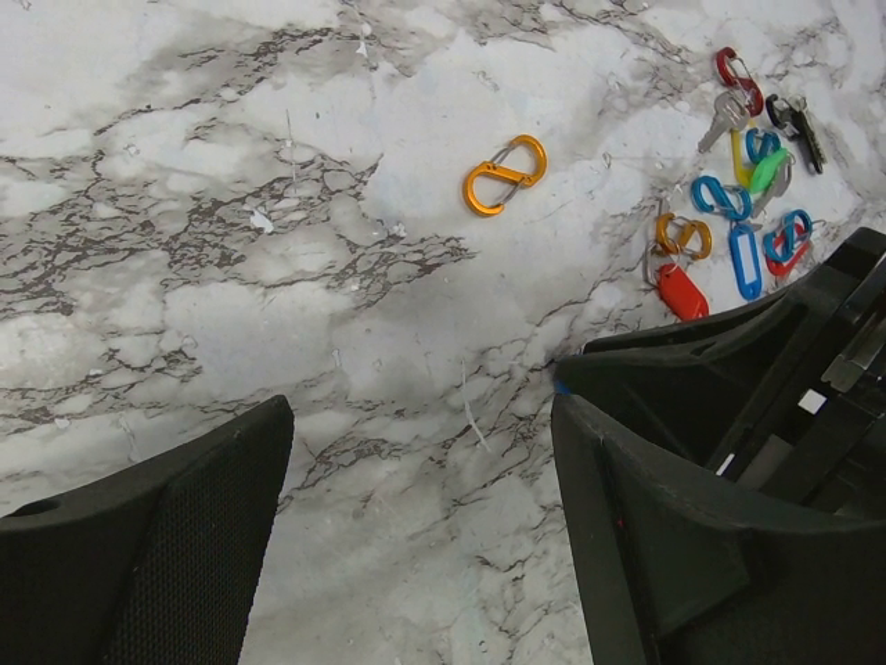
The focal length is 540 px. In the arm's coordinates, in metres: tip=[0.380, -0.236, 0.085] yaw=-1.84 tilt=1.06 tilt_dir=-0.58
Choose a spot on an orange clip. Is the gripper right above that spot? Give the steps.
Orange clip: pixel (490, 169)
Going straight down, the gripper lands at: (340, 404)
Offset right in the picture ≈ 0.065 m
Offset up in the picture ≈ 0.104 m
Picture right, in the arm's axes = (cos(yaw), sin(yaw)) = (cos(-1.84), sin(-1.84)) = (-0.266, -0.964)
Picture up, in the arm's axes = (-sin(yaw), cos(yaw)) = (0.964, -0.266)
Move = offset right × picture right + offset up × picture up = 0.065 × (-0.266, -0.964) + 0.104 × (0.964, -0.266) = (0.083, -0.090) m
Goal = tip + move = (0.380, -0.236) + (0.083, -0.090) = (0.463, -0.326) m
Length of the move = √(0.083² + (-0.090)²) = 0.122 m
Lined up (within 0.02 m)? 0.122 ≥ 0.02, so no
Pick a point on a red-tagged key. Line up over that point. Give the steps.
Red-tagged key: pixel (679, 291)
Going straight down, the gripper lands at: (340, 404)
Offset right in the picture ≈ 0.193 m
Offset up in the picture ≈ 0.061 m
Picture right, in the arm's axes = (cos(yaw), sin(yaw)) = (cos(-1.84), sin(-1.84)) = (-0.266, -0.964)
Picture up, in the arm's axes = (-sin(yaw), cos(yaw)) = (0.964, -0.266)
Move = offset right × picture right + offset up × picture up = 0.193 × (-0.266, -0.964) + 0.061 × (0.964, -0.266) = (0.007, -0.202) m
Goal = tip + move = (0.380, -0.236) + (0.007, -0.202) = (0.387, -0.438) m
Length of the move = √(0.007² + (-0.202)²) = 0.202 m
Lined up before the move (within 0.02 m)? 0.202 ≥ 0.02, so no
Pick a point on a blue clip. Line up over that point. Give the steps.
Blue clip: pixel (706, 180)
Going straight down, the gripper lands at: (340, 404)
Offset right in the picture ≈ 0.219 m
Offset up in the picture ≈ 0.130 m
Picture right, in the arm's axes = (cos(yaw), sin(yaw)) = (cos(-1.84), sin(-1.84)) = (-0.266, -0.964)
Picture up, in the arm's axes = (-sin(yaw), cos(yaw)) = (0.964, -0.266)
Move = offset right × picture right + offset up × picture up = 0.219 × (-0.266, -0.964) + 0.130 × (0.964, -0.266) = (0.067, -0.246) m
Goal = tip + move = (0.380, -0.236) + (0.067, -0.246) = (0.447, -0.482) m
Length of the move = √(0.067² + (-0.246)²) = 0.255 m
Lined up before the move (within 0.02 m)? 0.255 ≥ 0.02, so no
